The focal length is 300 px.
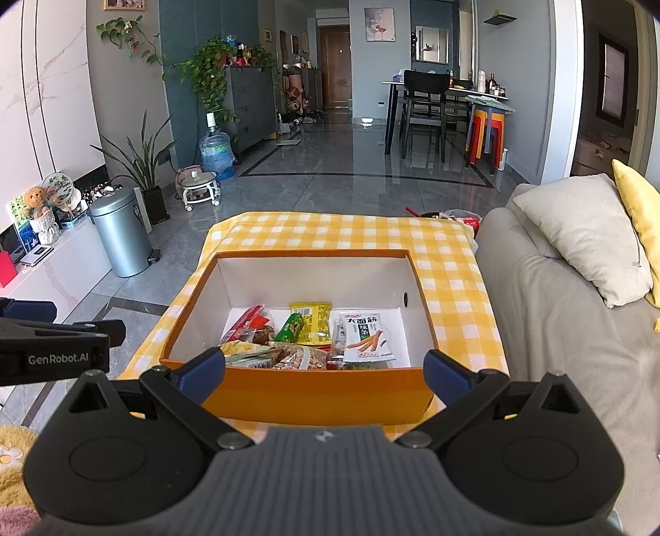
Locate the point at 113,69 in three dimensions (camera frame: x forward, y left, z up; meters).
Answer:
(1.297, 1.374, 1.355)

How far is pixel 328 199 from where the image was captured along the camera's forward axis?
194.9 cm

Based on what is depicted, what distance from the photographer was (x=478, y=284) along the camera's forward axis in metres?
0.548

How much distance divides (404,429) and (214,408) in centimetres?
23.3

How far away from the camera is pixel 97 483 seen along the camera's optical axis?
0.113ft

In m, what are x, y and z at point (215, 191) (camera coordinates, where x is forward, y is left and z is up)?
(2.027, 0.769, 0.609)

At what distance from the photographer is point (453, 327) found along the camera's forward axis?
1.528 feet

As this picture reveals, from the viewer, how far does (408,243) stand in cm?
67.7

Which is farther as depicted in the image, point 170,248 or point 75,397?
point 170,248

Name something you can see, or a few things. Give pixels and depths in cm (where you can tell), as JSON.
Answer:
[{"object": "box", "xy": [322, 392], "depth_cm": 29.6}, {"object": "snacks", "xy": [305, 338]}, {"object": "white pouch", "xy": [365, 336], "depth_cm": 40.9}]

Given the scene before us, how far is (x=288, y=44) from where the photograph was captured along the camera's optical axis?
4154mm

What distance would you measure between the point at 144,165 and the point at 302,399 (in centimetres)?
193.8

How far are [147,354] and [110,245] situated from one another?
112.5 cm

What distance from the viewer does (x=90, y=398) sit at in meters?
0.066

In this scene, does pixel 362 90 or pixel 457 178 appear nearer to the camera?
pixel 457 178

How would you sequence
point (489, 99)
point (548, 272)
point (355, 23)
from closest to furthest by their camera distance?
point (548, 272)
point (489, 99)
point (355, 23)

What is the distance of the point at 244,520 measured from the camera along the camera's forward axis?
0.114 ft

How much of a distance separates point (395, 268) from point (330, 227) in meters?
0.318
